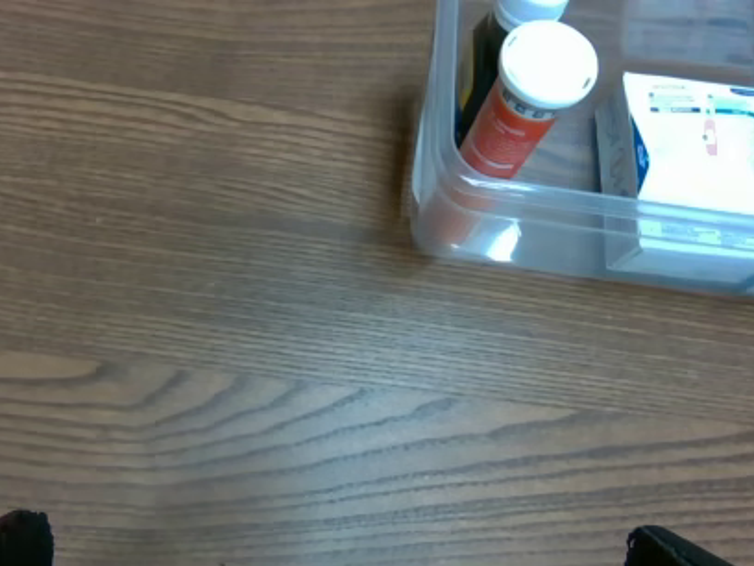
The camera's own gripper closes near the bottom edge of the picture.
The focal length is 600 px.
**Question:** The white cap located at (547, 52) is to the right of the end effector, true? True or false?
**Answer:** True

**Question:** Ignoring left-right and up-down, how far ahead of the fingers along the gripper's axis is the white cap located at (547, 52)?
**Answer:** 0.158 m from the fingertips.

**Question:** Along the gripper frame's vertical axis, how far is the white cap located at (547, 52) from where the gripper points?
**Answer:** Move 0.069 m up.

